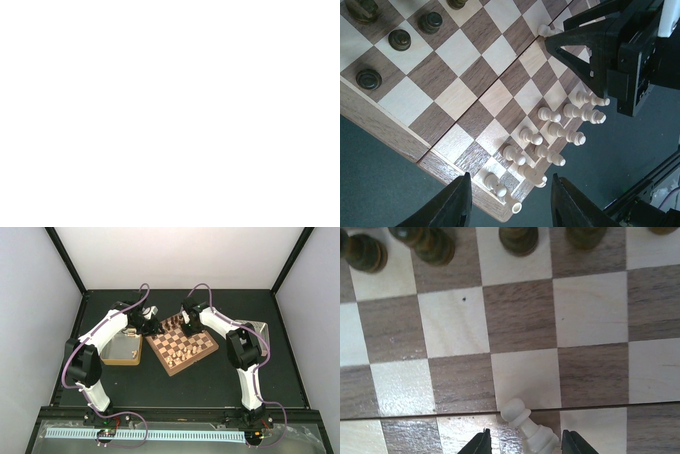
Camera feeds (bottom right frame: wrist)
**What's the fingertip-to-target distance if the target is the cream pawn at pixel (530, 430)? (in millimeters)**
6 mm

